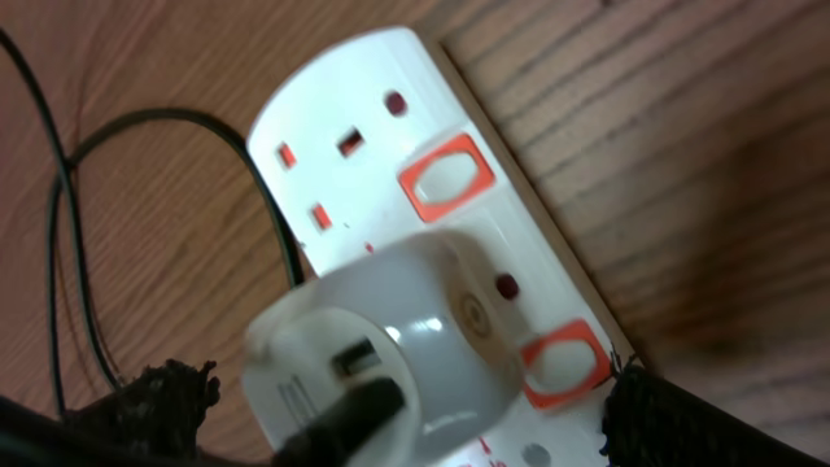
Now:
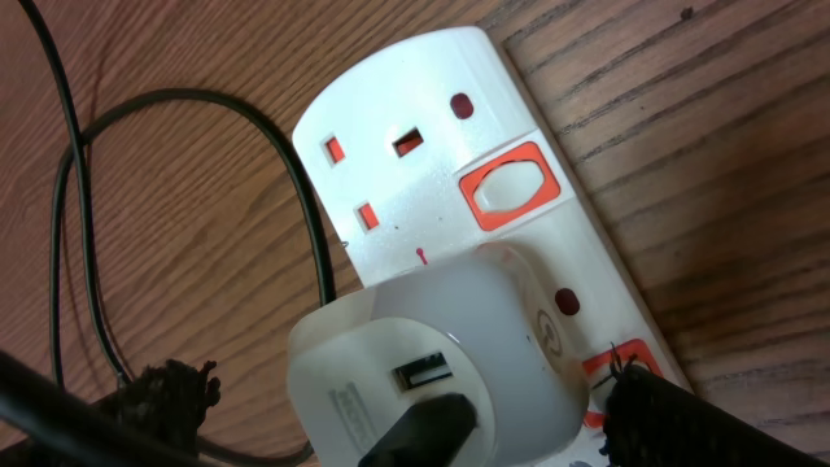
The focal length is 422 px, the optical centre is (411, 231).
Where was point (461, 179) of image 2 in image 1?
[400, 174]
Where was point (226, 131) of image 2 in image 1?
[198, 147]
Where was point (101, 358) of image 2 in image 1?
[99, 377]
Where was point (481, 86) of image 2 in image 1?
[413, 83]
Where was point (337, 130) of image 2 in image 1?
[287, 137]
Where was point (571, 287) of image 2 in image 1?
[510, 272]
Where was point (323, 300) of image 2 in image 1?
hidden
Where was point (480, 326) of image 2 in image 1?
[402, 310]
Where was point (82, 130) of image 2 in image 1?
[68, 156]
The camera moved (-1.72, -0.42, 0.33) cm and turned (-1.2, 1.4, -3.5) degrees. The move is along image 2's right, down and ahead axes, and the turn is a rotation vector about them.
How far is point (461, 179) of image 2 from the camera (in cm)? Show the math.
In image 1: (400, 174)
Lens distortion: small
Corrected for the turn = (400, 174) rotated by (1.2, -1.4, 3.5) degrees = (393, 164)
Parallax in x = 393 - 461 = -68 px
Pixels from centre = 393 - 411 = -18 px
Depth = (focal length · move right - pixels from centre · move ahead) / parallax = (422 · (-1.72) - (-18) · 0.33) / (-68) = (-725.84 - (-5.94)) / (-68) = -719.9 / (-68) = 10.6 cm
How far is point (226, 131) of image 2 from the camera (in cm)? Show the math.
In image 1: (198, 147)
Lens distortion: small
Corrected for the turn = (198, 147) rotated by (1.2, -1.4, 3.5) degrees = (190, 123)
Parallax in x = 190 - 226 = -36 px
Pixels from centre = 190 - 411 = -221 px
Depth = (focal length · move right - pixels from centre · move ahead) / parallax = (422 · (-1.72) - (-221) · 0.33) / (-36) = (-725.84 - (-72.93)) / (-36) = -652.91 / (-36) = 18.1 cm
